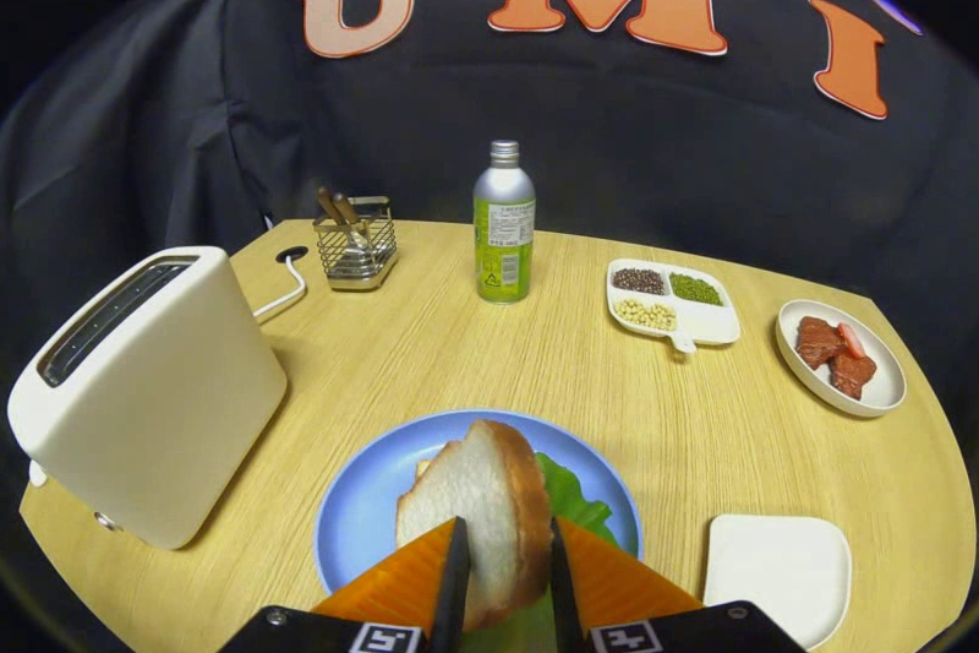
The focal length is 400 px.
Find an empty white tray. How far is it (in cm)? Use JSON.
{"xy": [777, 572], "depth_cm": 20.1}
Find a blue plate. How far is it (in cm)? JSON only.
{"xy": [357, 517], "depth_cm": 23.0}
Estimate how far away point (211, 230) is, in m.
0.719
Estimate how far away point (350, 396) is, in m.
0.339
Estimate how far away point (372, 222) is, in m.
0.420
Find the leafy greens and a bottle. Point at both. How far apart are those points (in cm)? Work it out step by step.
Leafy greens: pixel (578, 499), depth ≈ 24.4 cm
Bottle: pixel (503, 224), depth ≈ 37.9 cm
Gap across the image ≈ 26.3 cm
Depth gap = 37.9 − 24.4 = 13.5 cm
Total distance = √(gap across the image² + depth gap²) = √(26.3² + 13.5²) = 29.6 cm
